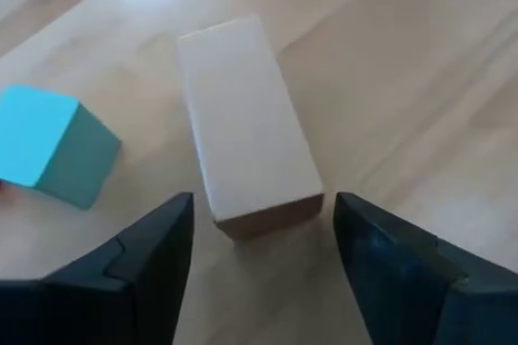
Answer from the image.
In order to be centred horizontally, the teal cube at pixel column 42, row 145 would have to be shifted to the right.
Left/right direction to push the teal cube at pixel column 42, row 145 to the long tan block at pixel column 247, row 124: right.
